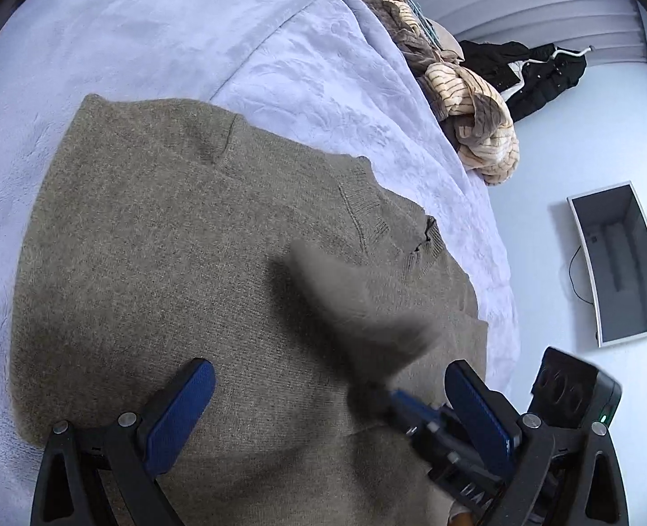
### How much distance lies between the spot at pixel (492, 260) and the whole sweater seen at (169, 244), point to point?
That's roughly 0.506 m.

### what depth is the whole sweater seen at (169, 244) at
Estimated at 0.118 m.

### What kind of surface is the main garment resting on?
A soft, pale lavender-white blanket

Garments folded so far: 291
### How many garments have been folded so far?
291 garments

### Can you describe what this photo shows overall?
A knitted garment in a brownish-grey colour is spread out on a pale, soft blanket, with black gripper jaws that have blue pads reaching in from the bottom edge. Part of the fabric is blurred, as if it is moving. In the background are a pile of other clothes or fabric, a light-coloured wall and a dark screen-like panel with a white frame.

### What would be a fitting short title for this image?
Robot gripper handling a knit sweater

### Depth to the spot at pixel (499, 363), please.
It's roughly 0.398 m from the lens.

